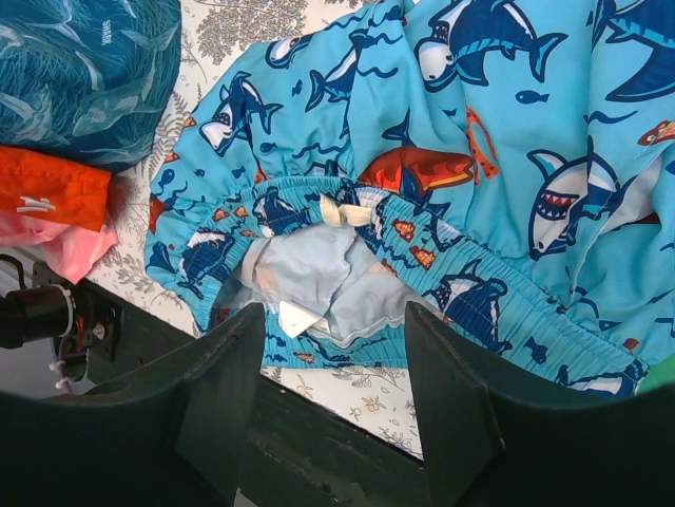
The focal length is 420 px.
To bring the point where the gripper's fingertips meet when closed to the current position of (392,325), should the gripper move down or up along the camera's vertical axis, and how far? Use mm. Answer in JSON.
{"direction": "down", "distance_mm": 22}

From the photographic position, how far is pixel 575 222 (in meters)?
0.174

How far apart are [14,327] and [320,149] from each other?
0.412 meters

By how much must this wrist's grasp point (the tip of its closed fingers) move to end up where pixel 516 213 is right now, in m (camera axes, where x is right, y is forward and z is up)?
(0.087, 0.049, 0.040)

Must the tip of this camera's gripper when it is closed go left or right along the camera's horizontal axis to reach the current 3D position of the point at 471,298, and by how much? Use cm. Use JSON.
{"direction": "right", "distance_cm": 6.9}

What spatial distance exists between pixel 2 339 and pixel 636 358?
1.795ft

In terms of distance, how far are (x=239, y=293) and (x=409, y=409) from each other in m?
0.161

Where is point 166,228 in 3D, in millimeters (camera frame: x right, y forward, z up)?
(-132, 319, 23)

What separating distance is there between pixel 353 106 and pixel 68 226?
405 millimetres

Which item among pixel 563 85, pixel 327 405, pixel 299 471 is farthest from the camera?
pixel 299 471

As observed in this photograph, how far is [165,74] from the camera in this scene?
37.6 cm

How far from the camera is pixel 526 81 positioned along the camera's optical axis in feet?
0.618

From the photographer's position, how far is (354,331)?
255 millimetres

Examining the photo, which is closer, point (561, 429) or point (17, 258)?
point (561, 429)

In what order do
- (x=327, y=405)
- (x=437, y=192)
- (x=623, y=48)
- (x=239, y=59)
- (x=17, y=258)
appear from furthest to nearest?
1. (x=17, y=258)
2. (x=327, y=405)
3. (x=239, y=59)
4. (x=437, y=192)
5. (x=623, y=48)

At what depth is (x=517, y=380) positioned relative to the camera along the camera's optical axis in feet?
0.257

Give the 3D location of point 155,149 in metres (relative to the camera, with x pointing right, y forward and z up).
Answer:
(-0.182, 0.411, 0.108)

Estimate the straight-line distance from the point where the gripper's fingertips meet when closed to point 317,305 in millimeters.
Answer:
118

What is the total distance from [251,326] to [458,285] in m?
0.125

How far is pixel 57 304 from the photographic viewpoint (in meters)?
0.479

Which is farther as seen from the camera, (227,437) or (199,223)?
(199,223)

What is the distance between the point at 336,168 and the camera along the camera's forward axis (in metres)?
0.248

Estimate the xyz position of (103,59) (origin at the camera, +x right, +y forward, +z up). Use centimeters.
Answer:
(-19.6, 34.3, 16.6)

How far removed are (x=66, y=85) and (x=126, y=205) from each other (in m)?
0.144

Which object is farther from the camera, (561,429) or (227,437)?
(227,437)

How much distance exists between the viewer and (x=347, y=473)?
0.319m

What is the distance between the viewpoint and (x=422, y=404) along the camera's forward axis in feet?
0.383
